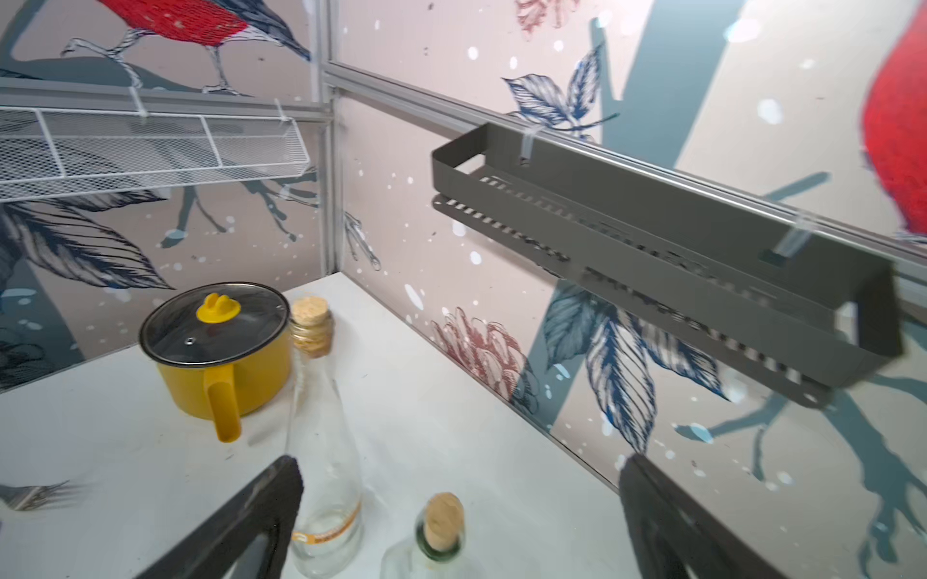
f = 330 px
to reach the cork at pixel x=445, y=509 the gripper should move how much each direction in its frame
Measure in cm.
left 1.0 centimeters; down 9.8 centimeters; forward 4.8 centimeters

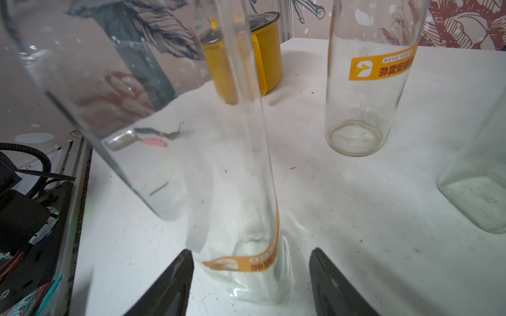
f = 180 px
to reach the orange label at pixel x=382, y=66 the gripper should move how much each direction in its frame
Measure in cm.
right 11.1 centimeters; up 8.4 centimeters; forward 10.8 centimeters

